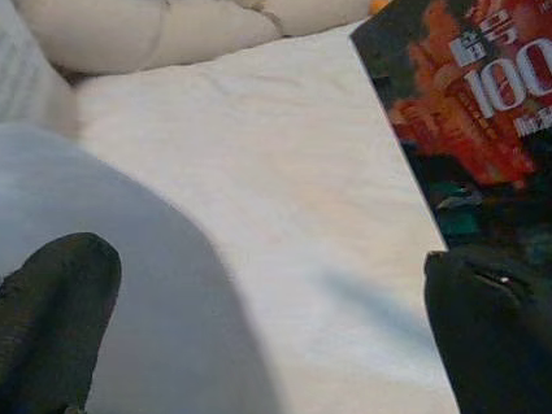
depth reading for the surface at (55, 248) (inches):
3.5
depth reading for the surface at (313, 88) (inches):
35.8
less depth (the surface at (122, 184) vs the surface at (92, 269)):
surface at (92, 269)
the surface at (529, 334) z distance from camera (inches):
2.9
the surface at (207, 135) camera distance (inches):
30.8
